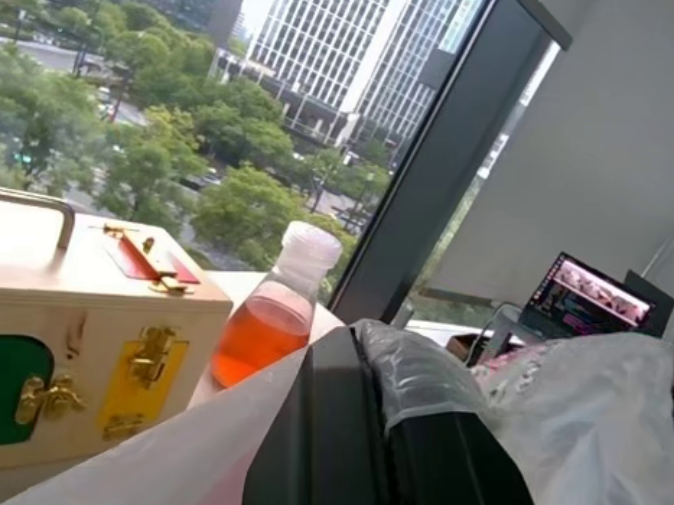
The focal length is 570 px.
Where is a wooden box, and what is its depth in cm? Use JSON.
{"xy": [23, 331], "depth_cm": 28.3}
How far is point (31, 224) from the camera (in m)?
0.334
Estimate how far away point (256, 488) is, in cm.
6.6
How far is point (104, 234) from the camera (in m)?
0.369
